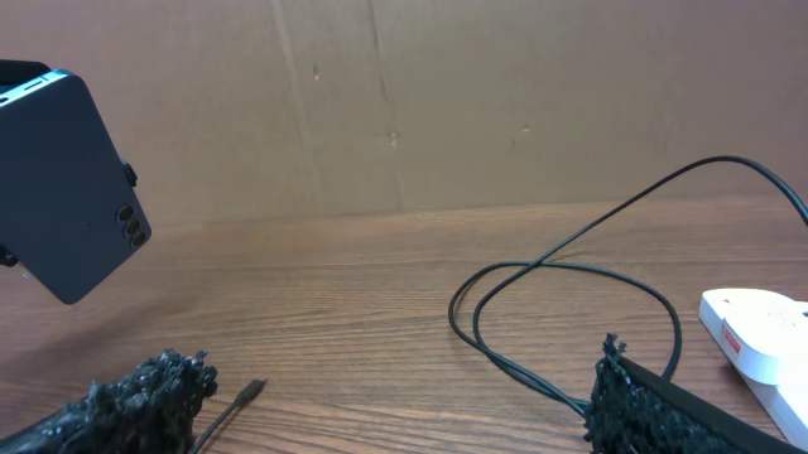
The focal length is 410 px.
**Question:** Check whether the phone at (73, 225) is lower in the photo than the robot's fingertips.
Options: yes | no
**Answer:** no

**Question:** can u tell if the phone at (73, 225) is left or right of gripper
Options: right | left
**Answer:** left

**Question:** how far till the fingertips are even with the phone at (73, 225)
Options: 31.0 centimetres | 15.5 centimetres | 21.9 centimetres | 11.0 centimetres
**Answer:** 15.5 centimetres

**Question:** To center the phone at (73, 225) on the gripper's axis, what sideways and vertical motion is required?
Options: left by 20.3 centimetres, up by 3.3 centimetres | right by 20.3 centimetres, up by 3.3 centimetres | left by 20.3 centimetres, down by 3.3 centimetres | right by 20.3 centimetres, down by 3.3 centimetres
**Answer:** left by 20.3 centimetres, down by 3.3 centimetres

